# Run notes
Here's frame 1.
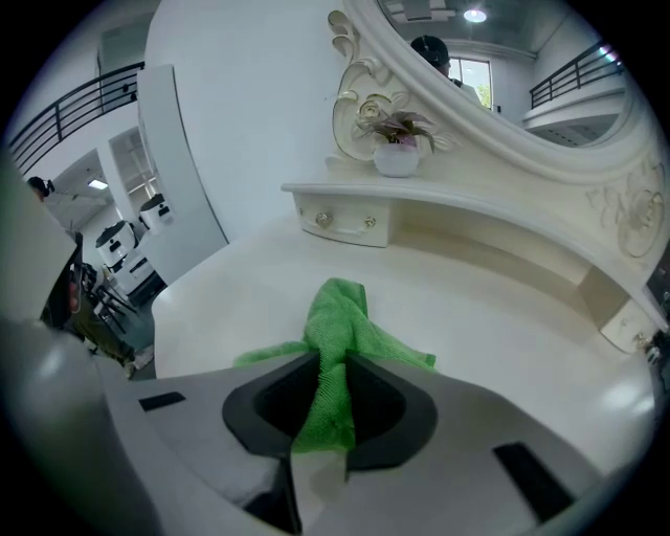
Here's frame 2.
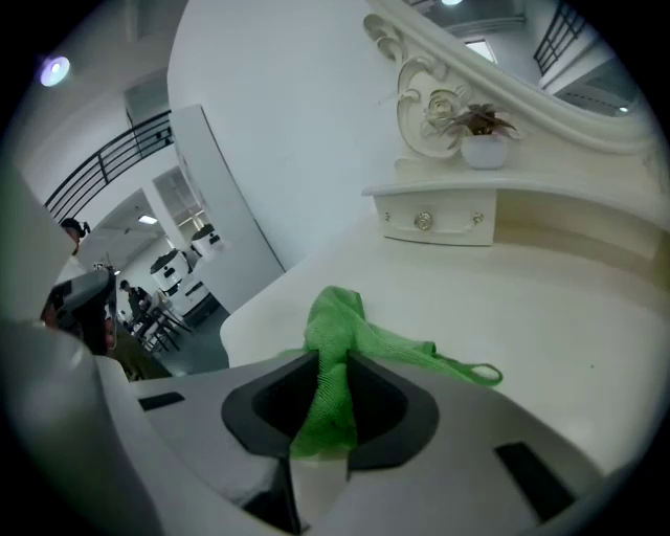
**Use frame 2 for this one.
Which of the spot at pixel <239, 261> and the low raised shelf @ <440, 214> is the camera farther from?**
The spot at pixel <239, 261>.

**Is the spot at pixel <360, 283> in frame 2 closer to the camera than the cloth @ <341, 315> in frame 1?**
Nope.

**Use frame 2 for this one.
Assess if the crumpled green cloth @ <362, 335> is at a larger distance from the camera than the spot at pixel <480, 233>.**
Nope.

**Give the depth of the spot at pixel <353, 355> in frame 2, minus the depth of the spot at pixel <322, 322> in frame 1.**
-2.2 cm.

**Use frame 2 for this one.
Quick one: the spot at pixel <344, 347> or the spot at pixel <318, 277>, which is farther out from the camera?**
The spot at pixel <318, 277>.

